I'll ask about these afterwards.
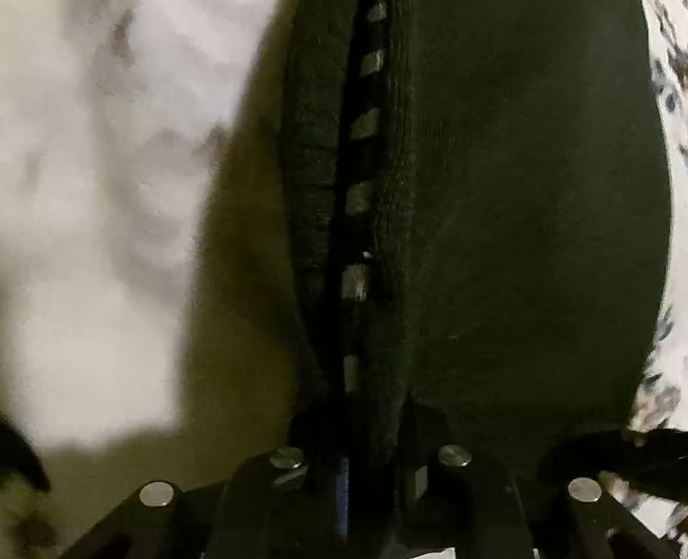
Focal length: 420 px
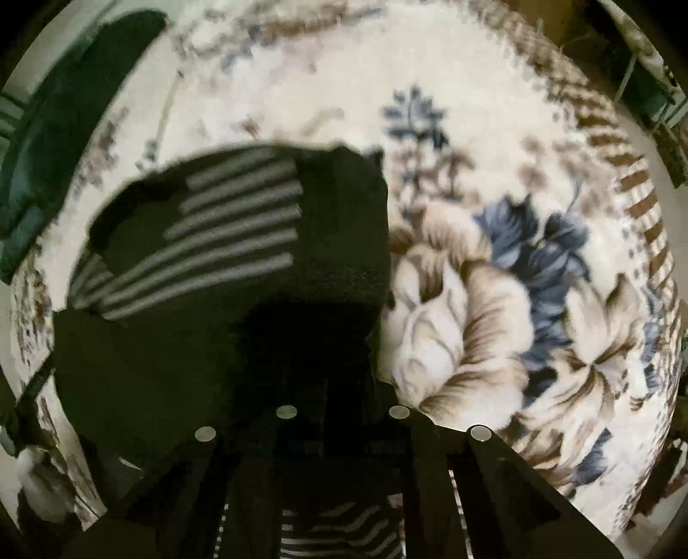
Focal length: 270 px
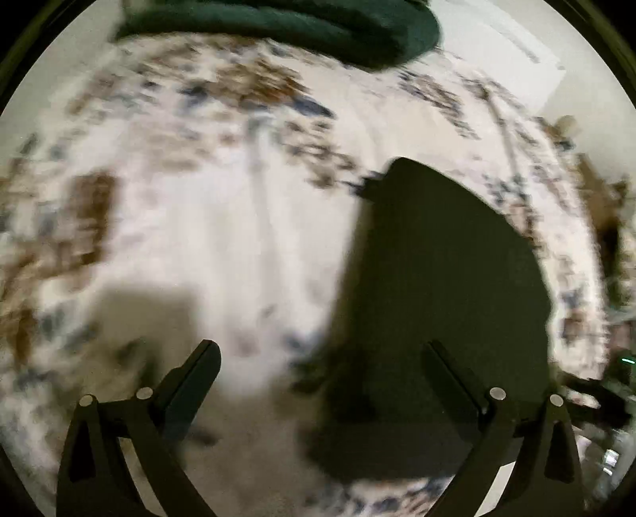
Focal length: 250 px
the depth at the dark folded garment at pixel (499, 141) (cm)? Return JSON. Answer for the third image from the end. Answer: {"answer_cm": 14.9}
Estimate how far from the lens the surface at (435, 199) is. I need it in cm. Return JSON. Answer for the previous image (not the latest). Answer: {"answer_cm": 17.6}
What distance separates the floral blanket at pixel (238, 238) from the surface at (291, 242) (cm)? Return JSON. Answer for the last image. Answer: {"answer_cm": 4.1}
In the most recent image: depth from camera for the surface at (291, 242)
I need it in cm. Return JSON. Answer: {"answer_cm": 18.4}
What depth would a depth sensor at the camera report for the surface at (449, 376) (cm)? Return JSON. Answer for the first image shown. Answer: {"answer_cm": 14.5}
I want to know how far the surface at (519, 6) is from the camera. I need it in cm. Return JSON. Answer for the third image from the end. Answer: {"answer_cm": 15.6}
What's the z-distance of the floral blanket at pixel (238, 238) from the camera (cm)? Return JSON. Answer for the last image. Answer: {"answer_cm": 17.4}
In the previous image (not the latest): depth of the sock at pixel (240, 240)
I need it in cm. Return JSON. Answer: {"answer_cm": 17.3}
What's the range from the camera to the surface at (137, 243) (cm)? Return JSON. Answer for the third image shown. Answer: {"answer_cm": 15.4}
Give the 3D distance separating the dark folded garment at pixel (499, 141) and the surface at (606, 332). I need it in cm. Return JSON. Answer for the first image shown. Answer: {"answer_cm": 11.5}
